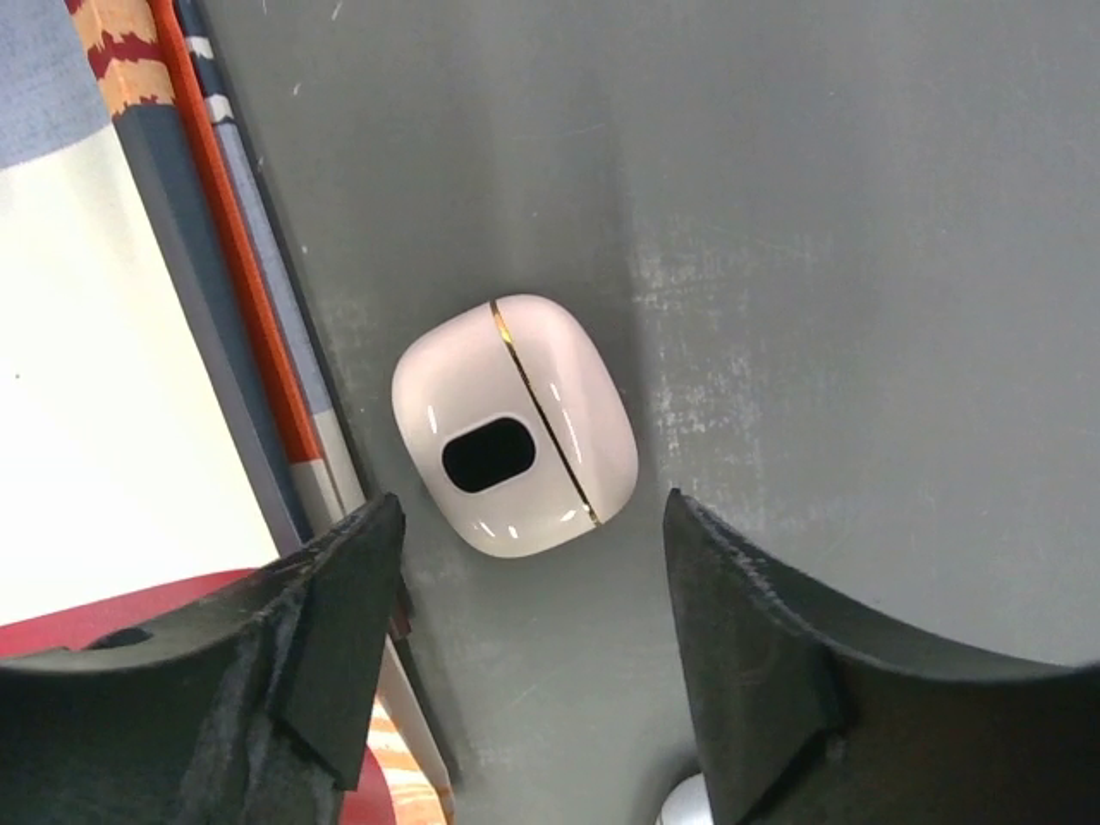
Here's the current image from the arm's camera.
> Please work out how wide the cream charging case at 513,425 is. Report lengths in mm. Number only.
42
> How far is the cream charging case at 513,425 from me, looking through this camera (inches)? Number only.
5.0
